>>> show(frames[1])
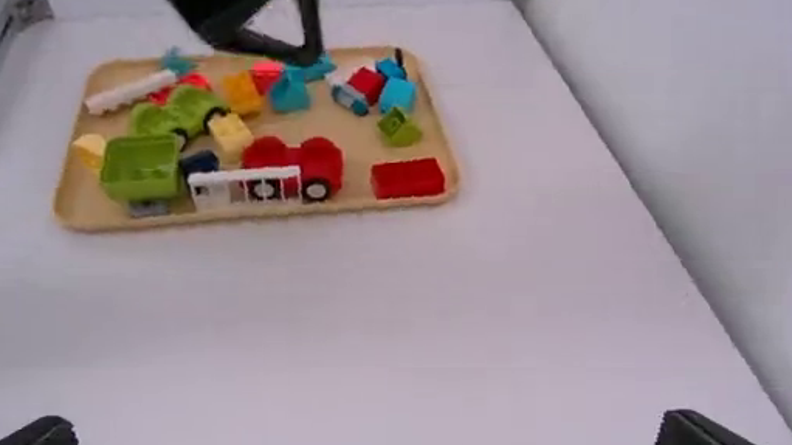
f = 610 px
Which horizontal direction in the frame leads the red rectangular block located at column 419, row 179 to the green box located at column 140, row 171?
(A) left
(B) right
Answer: (A) left
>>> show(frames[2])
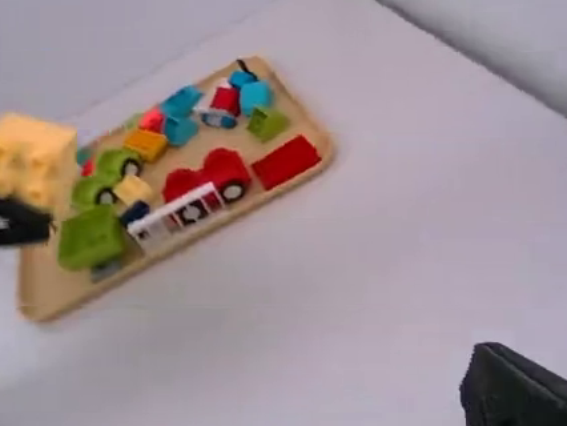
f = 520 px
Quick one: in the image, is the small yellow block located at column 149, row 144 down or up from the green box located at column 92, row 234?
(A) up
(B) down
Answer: (A) up
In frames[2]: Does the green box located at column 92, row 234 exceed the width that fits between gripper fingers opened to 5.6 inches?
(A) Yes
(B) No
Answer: (B) No
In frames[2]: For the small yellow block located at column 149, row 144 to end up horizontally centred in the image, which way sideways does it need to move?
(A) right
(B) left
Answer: (A) right
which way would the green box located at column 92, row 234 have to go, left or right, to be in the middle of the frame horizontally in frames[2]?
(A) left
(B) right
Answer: (B) right
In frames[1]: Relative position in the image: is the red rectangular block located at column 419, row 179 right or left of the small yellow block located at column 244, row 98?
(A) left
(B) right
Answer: (B) right
